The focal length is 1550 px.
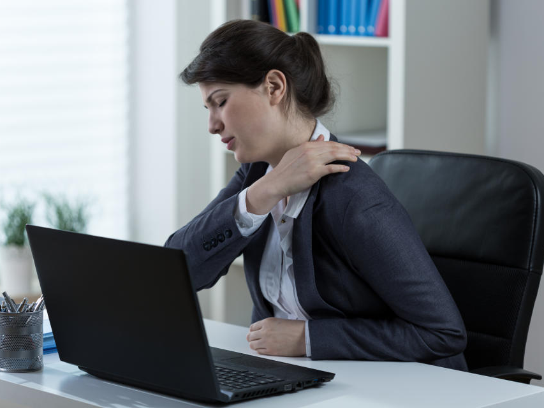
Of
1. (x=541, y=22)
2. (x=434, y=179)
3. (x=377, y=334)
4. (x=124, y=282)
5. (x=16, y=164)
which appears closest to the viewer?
(x=124, y=282)

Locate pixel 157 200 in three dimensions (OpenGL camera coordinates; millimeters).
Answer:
(-471, 14, -6411)

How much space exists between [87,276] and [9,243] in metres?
3.34

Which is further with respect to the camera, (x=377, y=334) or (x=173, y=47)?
(x=173, y=47)

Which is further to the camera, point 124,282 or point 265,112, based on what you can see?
point 265,112

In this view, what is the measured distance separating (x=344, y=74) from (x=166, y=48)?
3.90 feet

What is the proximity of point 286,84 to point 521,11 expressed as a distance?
2.15 m

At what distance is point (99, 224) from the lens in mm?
6389

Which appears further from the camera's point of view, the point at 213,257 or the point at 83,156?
the point at 83,156

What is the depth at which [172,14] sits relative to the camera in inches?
239

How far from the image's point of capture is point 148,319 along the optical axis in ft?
6.86

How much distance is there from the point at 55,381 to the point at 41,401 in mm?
83

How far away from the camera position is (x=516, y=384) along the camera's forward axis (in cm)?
232

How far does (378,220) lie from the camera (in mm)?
2618

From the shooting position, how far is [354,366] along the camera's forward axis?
2.51 metres

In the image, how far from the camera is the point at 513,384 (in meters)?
2.32

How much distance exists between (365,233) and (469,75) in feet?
7.66

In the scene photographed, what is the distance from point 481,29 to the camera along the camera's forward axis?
4.83 meters

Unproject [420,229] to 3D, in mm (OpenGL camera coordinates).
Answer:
(306, -53, -3202)

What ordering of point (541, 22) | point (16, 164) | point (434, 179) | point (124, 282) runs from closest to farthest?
point (124, 282)
point (434, 179)
point (541, 22)
point (16, 164)

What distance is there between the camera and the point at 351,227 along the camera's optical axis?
2.63m

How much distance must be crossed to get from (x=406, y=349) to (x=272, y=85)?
22.3 inches

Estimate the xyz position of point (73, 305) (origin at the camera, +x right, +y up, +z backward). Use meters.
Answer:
(-0.29, -0.15, -2.28)
